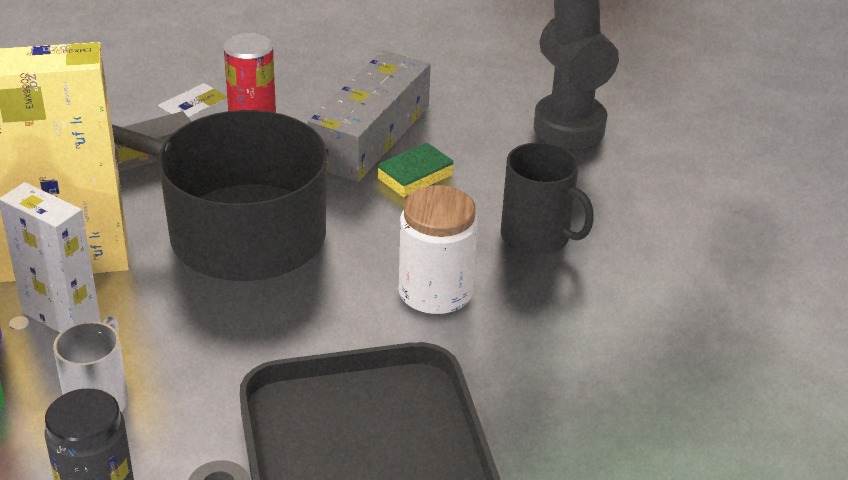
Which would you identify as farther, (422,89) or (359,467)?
(422,89)

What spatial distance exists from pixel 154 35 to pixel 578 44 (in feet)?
2.26

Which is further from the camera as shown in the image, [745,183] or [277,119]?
[745,183]

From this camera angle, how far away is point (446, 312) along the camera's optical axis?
4.875ft

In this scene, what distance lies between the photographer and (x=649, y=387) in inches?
55.50

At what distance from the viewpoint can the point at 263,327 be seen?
57.69 inches

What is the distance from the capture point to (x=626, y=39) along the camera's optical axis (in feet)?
6.62

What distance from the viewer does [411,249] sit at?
1.44m

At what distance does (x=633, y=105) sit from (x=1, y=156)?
900 millimetres

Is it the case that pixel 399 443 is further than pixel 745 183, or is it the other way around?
pixel 745 183

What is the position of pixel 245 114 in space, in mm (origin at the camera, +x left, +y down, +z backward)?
(224, -157, -1611)

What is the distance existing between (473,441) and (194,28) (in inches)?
37.41

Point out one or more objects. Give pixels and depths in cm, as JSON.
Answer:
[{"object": "mug", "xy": [541, 204], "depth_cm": 153.8}, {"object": "jar", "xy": [87, 437], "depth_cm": 115.6}]

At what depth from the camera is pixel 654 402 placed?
54.79 inches

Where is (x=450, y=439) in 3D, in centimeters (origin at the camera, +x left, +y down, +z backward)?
(-2.8, 20.7, -133.5)

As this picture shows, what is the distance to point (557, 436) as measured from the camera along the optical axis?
53.06 inches

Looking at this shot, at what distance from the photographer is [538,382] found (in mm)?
1410

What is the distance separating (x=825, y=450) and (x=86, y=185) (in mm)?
857
